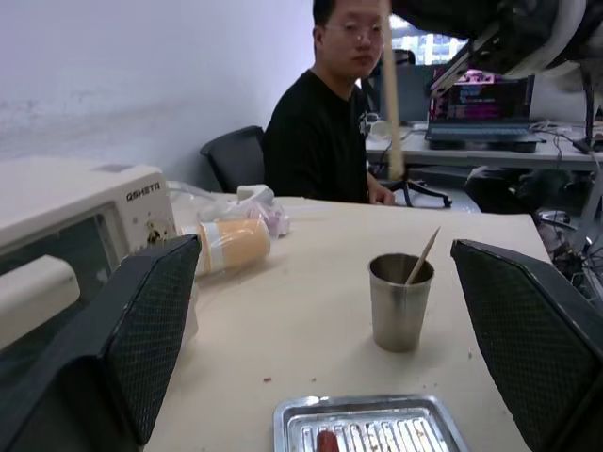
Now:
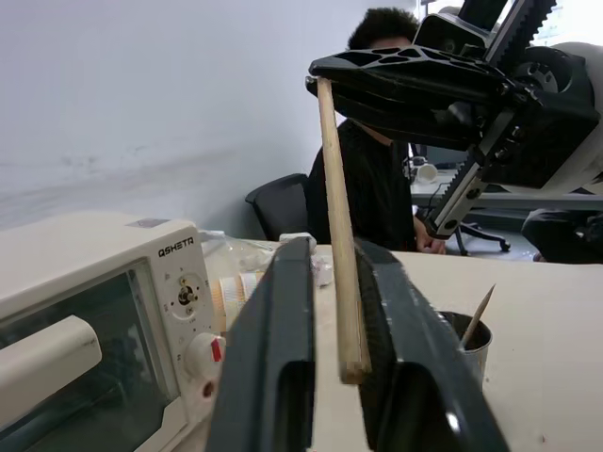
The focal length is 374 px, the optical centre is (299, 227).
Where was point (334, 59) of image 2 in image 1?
moved
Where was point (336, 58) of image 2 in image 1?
moved
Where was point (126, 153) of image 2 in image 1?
[70, 99]
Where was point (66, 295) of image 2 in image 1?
[37, 236]
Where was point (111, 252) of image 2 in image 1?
[79, 196]
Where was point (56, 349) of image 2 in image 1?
[38, 284]
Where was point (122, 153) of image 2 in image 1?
[65, 98]
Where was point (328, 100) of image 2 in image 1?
moved
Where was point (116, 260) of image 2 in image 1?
[85, 203]
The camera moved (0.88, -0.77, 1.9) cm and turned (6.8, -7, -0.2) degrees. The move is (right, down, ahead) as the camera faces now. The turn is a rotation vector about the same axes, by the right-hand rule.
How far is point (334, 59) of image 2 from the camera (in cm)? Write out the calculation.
Match in image 1: it moved, so can't triangulate
Depth ≈ 13.6 cm
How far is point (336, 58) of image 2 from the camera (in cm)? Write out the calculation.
Match in image 1: it moved, so can't triangulate
Depth ≈ 13.7 cm
